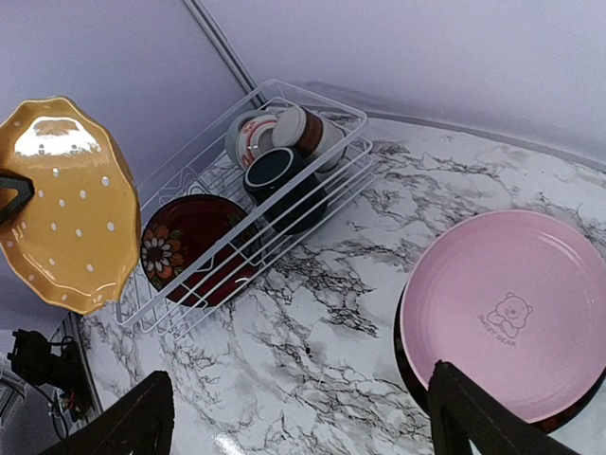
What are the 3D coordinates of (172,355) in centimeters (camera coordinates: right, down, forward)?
(-18.3, 19.5, 43.8)

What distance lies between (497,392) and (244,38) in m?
0.769

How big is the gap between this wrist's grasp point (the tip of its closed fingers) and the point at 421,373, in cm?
18.2

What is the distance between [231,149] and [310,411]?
44.0 centimetres

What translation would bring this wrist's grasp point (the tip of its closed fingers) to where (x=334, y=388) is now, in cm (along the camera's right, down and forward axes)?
(3.9, 11.9, 21.7)

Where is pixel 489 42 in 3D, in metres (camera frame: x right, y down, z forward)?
(0.241, -0.227, 0.313)

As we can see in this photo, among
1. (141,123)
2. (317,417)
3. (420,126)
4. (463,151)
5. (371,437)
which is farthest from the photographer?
(141,123)

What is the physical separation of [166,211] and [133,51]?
1.555ft

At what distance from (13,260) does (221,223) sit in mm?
258

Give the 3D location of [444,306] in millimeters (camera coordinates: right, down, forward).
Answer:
(138, 76, 276)

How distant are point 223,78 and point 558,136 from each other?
73.4 centimetres

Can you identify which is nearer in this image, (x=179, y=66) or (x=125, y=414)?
(x=125, y=414)

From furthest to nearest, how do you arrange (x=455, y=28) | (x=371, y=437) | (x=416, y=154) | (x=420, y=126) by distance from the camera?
(x=420, y=126) > (x=416, y=154) > (x=455, y=28) > (x=371, y=437)

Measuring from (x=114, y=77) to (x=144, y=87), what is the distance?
0.254ft

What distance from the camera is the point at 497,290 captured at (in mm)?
257

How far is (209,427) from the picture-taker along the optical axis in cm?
34.0

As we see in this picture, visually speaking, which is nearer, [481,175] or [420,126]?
[481,175]

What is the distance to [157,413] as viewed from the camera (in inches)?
3.14

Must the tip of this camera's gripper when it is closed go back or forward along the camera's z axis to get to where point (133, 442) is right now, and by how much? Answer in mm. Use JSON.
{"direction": "back", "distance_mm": 29}

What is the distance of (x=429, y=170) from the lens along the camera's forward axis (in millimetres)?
426

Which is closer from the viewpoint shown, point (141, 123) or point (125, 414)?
point (125, 414)

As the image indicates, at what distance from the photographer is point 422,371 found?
23.3cm

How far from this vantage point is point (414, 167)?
44.2cm

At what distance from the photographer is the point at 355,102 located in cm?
60.0

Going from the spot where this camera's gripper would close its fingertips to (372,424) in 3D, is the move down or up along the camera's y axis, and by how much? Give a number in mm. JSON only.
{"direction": "down", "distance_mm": 141}

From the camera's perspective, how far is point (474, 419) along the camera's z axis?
0.064 meters

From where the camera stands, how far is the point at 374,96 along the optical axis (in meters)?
0.547
